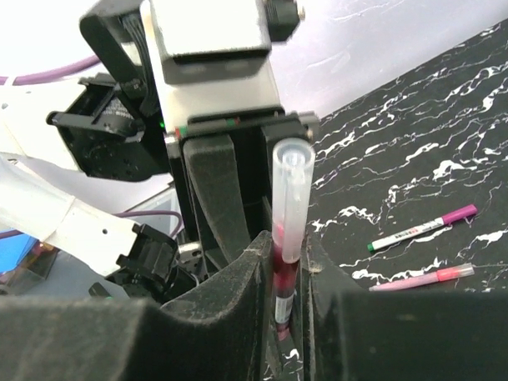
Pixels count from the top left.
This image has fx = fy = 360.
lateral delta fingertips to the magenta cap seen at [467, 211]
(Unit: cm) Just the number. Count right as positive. 21.0
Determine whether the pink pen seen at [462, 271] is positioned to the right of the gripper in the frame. Yes
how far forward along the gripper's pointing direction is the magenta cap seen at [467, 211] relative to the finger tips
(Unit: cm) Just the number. 18.6
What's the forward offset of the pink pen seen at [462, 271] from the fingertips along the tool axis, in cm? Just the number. 11.0
